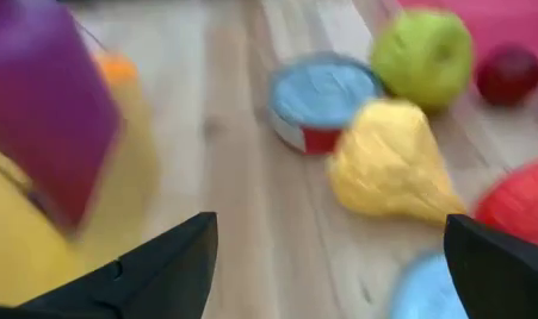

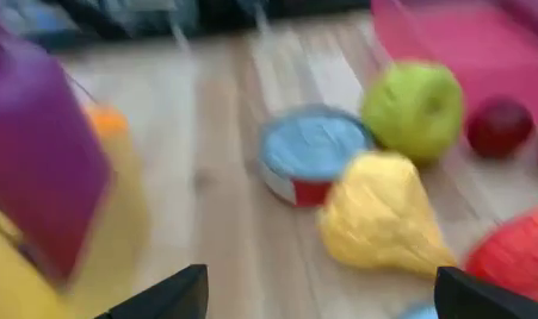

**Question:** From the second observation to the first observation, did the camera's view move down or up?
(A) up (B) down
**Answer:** (B)

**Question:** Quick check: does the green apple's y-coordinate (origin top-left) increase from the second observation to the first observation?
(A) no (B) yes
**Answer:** (A)

